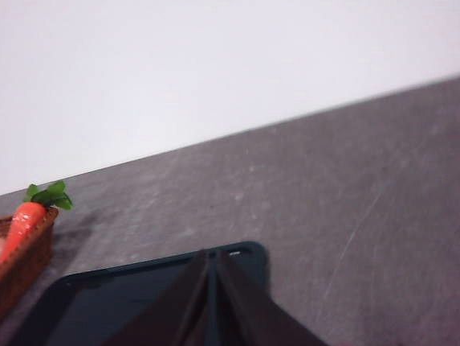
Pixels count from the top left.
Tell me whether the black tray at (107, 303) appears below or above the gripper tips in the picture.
below
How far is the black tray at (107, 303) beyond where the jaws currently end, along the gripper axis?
around 201 mm
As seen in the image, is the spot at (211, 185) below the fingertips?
no
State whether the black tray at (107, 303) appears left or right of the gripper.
left
